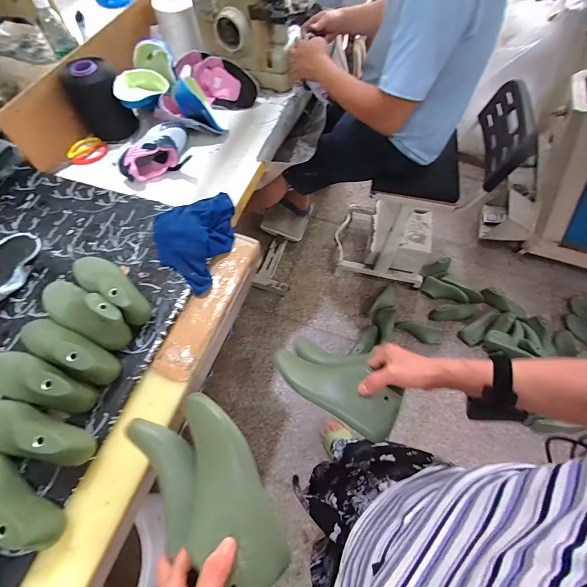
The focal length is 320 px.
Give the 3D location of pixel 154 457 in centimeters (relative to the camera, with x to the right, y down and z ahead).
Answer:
(-16.5, 19.5, 37.7)

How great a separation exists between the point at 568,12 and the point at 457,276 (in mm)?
1515

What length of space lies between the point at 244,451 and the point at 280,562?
11.5cm

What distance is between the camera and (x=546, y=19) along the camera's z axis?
154.7 cm

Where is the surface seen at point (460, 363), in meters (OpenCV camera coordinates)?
(0.226, 0.094, 0.429)

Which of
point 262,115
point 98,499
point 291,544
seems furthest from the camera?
point 291,544

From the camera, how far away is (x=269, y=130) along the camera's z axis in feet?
3.009

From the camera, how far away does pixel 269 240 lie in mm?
1613

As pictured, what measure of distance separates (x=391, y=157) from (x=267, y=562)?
3.505 ft

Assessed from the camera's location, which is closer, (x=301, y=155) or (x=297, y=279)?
(x=301, y=155)

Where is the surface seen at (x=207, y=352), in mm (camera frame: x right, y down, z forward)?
(-170, 116, 628)

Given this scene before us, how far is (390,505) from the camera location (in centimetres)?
43.2

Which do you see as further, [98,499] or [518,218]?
[518,218]

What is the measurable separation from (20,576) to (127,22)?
1346 millimetres

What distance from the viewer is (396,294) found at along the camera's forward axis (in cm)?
150.9

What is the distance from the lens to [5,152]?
2.545 feet

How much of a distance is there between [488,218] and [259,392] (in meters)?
1.599

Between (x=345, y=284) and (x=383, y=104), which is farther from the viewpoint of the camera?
(x=345, y=284)

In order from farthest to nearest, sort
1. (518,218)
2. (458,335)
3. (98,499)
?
(518,218) → (458,335) → (98,499)

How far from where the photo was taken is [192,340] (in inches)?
24.50

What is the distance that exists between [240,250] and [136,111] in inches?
25.16

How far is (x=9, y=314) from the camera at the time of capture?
0.641m

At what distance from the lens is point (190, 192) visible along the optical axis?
802mm
